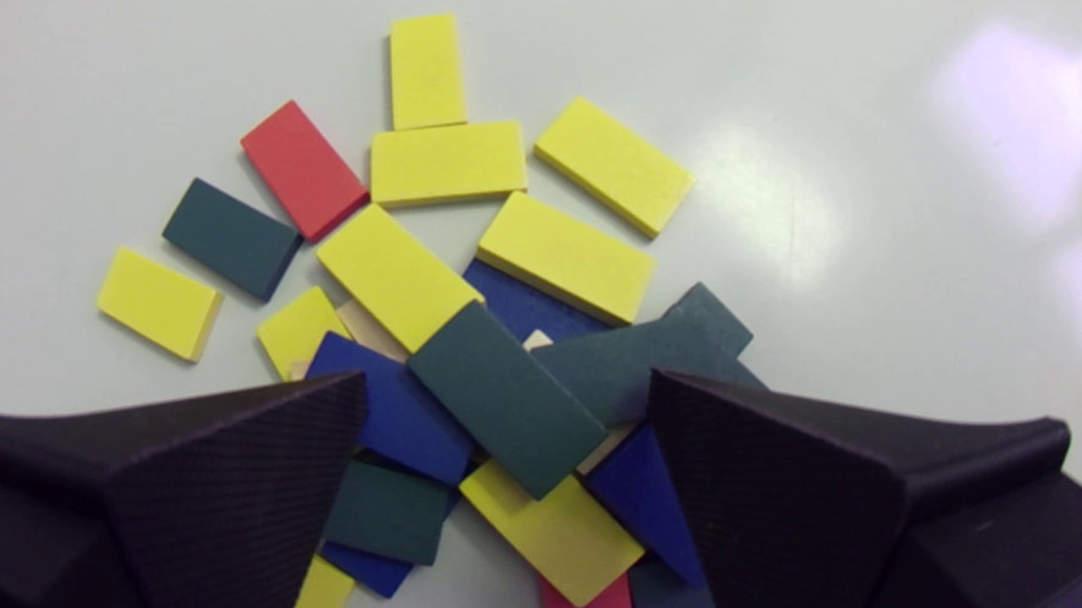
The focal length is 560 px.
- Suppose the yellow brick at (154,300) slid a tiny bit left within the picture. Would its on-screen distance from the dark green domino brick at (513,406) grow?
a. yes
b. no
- a.
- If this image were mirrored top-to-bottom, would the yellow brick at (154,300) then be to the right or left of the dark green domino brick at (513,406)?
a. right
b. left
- b.
